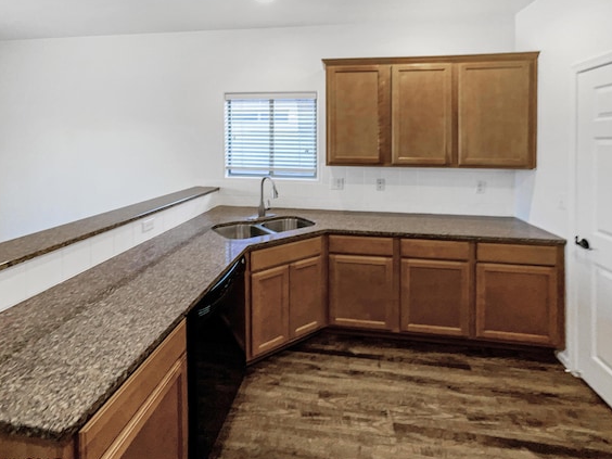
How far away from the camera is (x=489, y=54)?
3.22 metres

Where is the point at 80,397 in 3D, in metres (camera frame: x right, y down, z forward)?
(-0.55, 0.41, 1.03)

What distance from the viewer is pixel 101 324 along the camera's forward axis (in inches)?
57.4

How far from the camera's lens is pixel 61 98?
415cm

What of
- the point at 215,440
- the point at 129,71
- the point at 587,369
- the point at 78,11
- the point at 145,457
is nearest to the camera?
the point at 145,457

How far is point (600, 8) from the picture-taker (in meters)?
2.41

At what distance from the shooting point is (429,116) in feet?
10.9

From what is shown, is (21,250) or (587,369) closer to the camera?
(21,250)

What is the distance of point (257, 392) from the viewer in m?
2.56

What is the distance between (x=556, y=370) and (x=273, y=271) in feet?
6.60

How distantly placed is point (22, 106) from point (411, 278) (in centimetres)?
411

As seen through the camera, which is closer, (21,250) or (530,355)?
(21,250)

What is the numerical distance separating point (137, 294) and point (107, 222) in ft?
2.42

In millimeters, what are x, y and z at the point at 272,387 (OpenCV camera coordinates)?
(-206, 983, 2617)

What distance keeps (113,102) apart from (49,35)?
0.84m

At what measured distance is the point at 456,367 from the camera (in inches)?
115

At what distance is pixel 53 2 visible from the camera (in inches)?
123

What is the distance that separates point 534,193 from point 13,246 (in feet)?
11.1

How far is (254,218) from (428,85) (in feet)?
5.71

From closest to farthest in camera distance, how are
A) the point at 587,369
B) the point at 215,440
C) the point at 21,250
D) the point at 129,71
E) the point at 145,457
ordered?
the point at 145,457 → the point at 21,250 → the point at 215,440 → the point at 587,369 → the point at 129,71

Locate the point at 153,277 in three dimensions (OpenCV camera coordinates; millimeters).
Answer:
(-720, 226, 1986)

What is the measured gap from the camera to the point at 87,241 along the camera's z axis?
210 cm

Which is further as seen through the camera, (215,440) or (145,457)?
(215,440)
